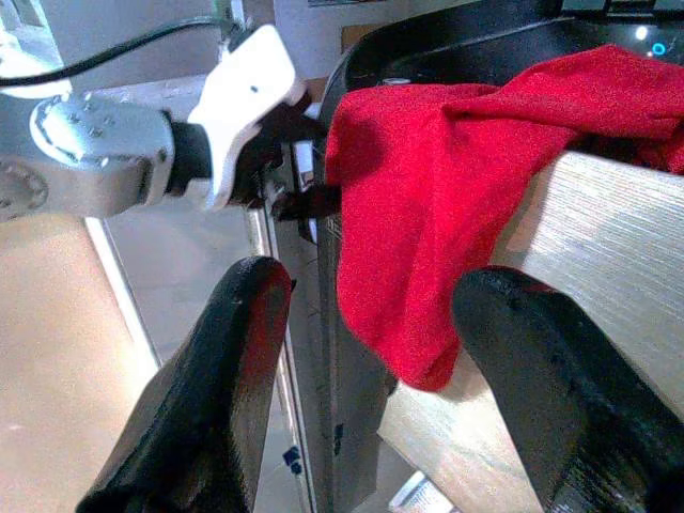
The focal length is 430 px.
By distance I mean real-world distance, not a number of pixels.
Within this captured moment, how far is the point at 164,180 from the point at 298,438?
1.480 feet

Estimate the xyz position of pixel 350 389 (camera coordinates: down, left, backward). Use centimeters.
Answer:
(16.5, -1.0, -51.2)

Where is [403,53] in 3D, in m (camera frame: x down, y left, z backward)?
(-0.169, -0.053, -0.367)

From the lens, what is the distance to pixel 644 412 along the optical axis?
57 mm

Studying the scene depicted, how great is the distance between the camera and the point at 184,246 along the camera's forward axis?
0.386m

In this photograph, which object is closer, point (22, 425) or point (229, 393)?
point (229, 393)

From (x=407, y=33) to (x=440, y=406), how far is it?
0.981 ft

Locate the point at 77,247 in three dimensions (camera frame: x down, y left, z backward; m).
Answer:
(-0.003, 0.241, -0.392)

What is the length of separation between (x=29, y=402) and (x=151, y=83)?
345mm

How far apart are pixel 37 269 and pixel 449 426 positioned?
1.214 feet

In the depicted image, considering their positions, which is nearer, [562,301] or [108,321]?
[562,301]

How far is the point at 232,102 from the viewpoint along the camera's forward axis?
221 mm

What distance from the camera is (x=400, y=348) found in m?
0.250

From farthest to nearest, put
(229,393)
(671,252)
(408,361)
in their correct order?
(408,361) > (671,252) > (229,393)

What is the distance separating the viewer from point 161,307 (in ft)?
1.312

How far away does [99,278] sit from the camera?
0.416m

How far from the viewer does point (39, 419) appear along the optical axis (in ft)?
1.457

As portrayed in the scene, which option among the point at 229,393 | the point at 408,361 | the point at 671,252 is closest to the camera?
the point at 229,393

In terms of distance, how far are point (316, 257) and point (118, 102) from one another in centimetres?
24.1

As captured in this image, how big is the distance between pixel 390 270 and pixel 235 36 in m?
0.149

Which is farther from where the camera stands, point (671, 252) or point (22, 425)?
point (22, 425)

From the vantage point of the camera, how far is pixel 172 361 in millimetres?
67

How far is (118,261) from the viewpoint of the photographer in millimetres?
362
